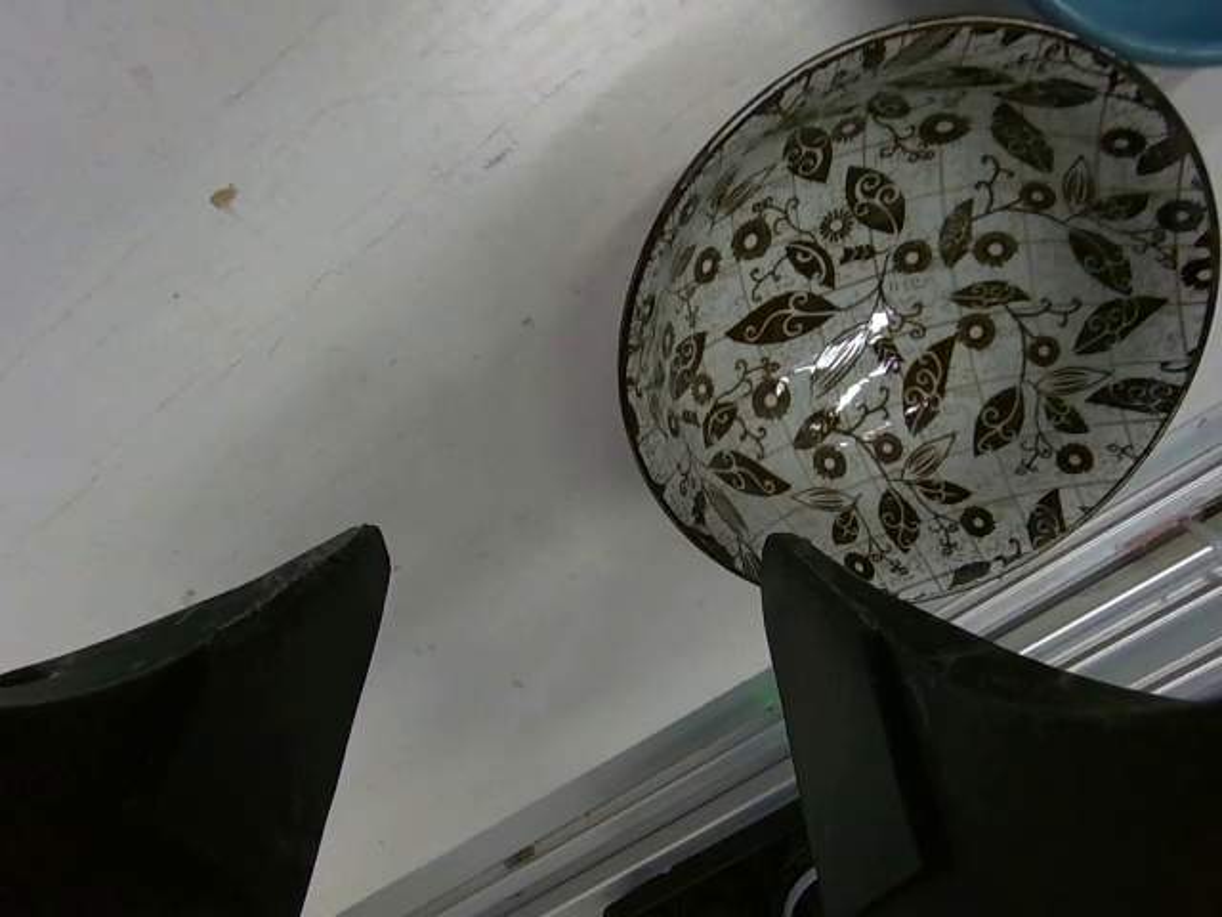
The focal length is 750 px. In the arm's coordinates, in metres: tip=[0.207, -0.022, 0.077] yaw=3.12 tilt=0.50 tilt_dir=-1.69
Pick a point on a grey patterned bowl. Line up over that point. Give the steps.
Grey patterned bowl: pixel (919, 314)
Spot straight below the gripper: (567, 435)
Gap right in the picture ≈ 0.087 m
Gap up in the picture ≈ 0.037 m
Picture right, in the arm's axes = (cos(yaw), sin(yaw)) = (cos(3.12), sin(3.12)) = (-1.000, 0.022)
Picture up, in the arm's axes = (-sin(yaw), cos(yaw)) = (-0.022, -1.000)
Move = gap right · picture right + gap up · picture up = 0.087 · (-1.000, 0.022) + 0.037 · (-0.022, -1.000) = (-0.088, -0.035) m
New position = tip + move = (0.207, -0.022) + (-0.088, -0.035) = (0.119, -0.057) m
Length of the move = √((-0.088)² + (-0.035)²) = 0.095 m
Already lined up (within 0.02 m)? 0.095 ≥ 0.02, so no
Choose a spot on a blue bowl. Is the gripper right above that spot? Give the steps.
Blue bowl: pixel (1173, 37)
Spot straight below the gripper: (567, 435)
Gap right in the picture ≈ 0.118 m
Gap up in the picture ≈ 0.094 m
Picture right, in the arm's axes = (cos(yaw), sin(yaw)) = (cos(3.12), sin(3.12)) = (-1.000, 0.022)
Picture up, in the arm's axes = (-sin(yaw), cos(yaw)) = (-0.022, -1.000)
Move = gap right · picture right + gap up · picture up = 0.118 · (-1.000, 0.022) + 0.094 · (-0.022, -1.000) = (-0.120, -0.091) m
New position = tip + move = (0.207, -0.022) + (-0.120, -0.091) = (0.087, -0.113) m
Length of the move = √((-0.120)² + (-0.091)²) = 0.151 m
Lined up (within 0.02 m)? 0.151 ≥ 0.02, so no
